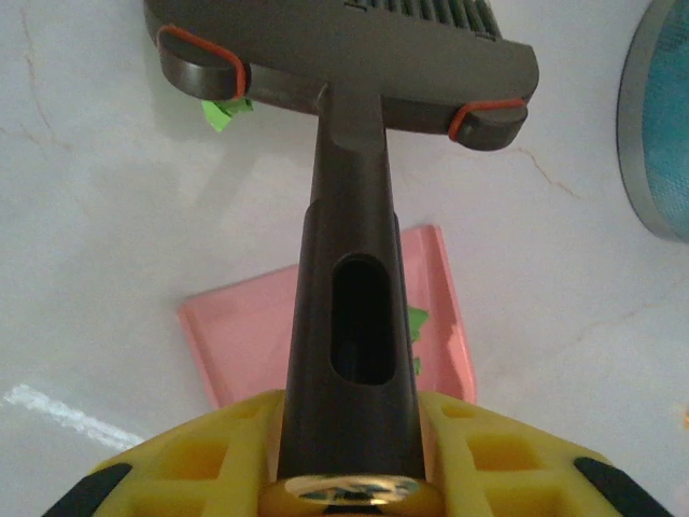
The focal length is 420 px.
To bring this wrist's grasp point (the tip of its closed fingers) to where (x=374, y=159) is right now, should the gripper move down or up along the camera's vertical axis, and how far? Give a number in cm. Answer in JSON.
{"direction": "up", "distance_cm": 6.0}

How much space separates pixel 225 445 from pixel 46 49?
0.549 ft

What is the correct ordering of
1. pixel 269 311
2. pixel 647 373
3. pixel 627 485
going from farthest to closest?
pixel 647 373
pixel 269 311
pixel 627 485

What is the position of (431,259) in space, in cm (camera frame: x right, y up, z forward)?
(5.0, -0.1, 24.7)

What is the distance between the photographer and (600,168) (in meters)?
0.300

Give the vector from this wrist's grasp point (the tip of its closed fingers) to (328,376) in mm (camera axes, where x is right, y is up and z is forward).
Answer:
(-4, 14, -18)

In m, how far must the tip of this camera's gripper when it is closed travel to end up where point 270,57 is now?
0.103

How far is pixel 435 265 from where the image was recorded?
248 mm

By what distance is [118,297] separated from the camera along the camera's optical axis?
0.595ft

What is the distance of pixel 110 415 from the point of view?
187 millimetres

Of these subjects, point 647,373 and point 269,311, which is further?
point 647,373

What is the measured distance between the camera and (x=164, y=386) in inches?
7.68

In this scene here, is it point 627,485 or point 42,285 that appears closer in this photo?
point 627,485

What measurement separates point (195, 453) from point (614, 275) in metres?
0.347

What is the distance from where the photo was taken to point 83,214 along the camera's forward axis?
0.171m

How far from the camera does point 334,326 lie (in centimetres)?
8.7

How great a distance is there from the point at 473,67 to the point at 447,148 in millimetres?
94

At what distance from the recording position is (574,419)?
1.091 ft

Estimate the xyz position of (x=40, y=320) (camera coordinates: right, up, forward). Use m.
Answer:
(-0.124, -0.025, 0.170)

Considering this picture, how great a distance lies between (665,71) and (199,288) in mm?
314

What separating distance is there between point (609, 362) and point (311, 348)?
34.9 centimetres

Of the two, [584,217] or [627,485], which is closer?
[627,485]

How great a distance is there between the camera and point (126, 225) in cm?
17.8

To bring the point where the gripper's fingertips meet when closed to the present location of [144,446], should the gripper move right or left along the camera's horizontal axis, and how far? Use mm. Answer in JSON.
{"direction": "left", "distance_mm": 35}

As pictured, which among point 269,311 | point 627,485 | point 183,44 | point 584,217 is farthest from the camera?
point 584,217

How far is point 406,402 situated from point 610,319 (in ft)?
1.069

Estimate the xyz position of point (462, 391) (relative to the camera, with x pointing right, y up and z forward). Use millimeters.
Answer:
(75, -85, 269)
